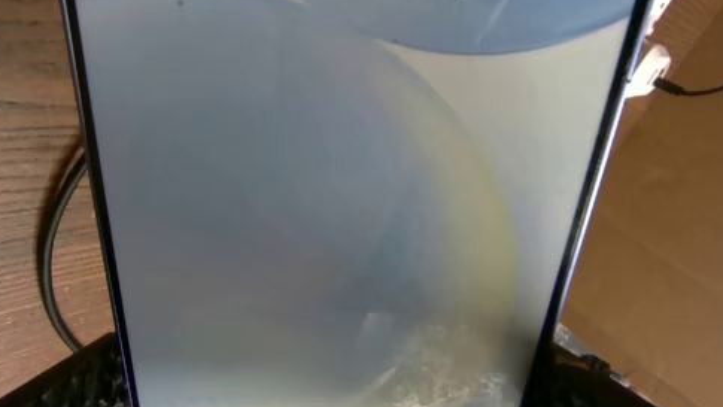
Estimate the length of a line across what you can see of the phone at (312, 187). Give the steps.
Physical span ~ 7.8 cm
Opposite edges: (93, 187), (597, 187)
Span in the image = 597 - 93 = 504 px
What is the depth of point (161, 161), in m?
0.073
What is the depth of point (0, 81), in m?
0.150
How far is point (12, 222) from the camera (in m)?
0.181
